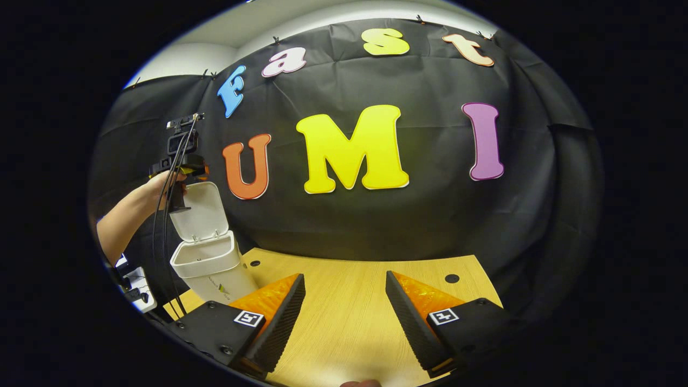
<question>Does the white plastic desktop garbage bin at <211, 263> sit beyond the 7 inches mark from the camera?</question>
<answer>yes</answer>
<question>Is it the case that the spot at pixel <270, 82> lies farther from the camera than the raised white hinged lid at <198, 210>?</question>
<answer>yes</answer>
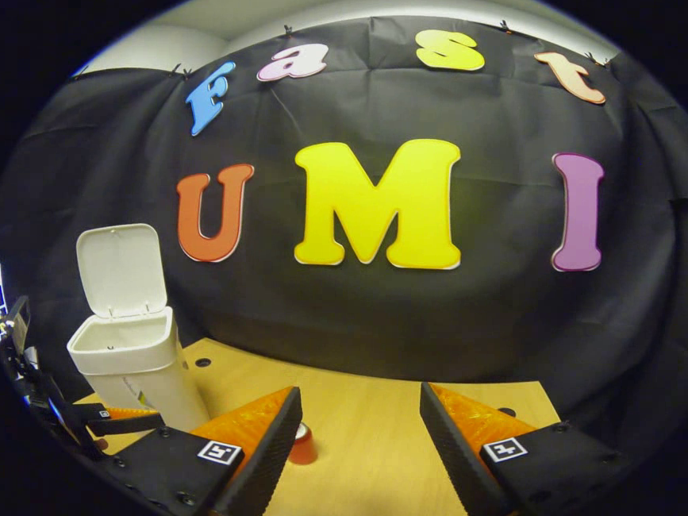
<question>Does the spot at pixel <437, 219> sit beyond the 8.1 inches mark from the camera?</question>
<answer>yes</answer>
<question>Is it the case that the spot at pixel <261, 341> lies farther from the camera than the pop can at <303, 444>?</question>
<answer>yes</answer>
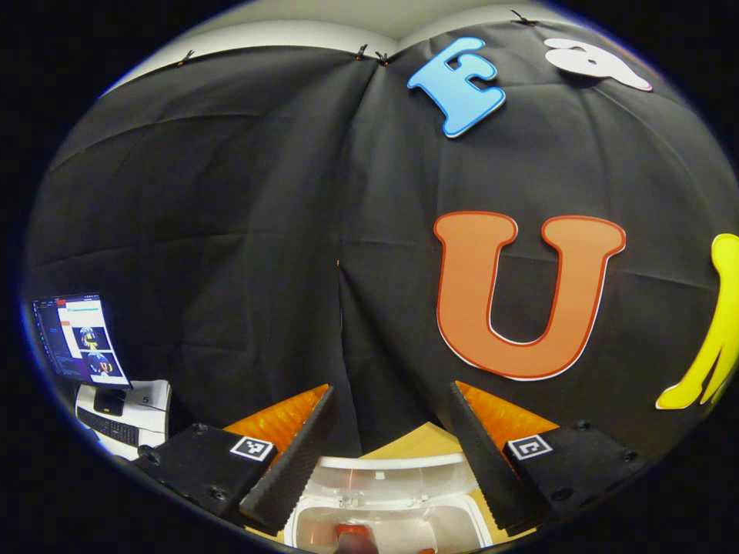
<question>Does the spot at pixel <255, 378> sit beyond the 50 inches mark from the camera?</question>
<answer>no</answer>
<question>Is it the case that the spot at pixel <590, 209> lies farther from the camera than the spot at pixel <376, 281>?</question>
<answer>no</answer>
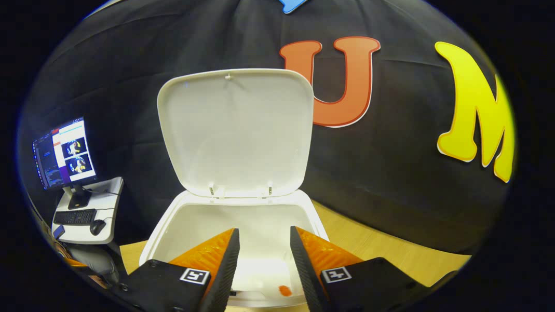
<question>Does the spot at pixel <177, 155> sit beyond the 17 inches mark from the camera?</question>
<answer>no</answer>
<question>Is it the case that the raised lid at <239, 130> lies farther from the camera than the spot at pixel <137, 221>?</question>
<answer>no</answer>
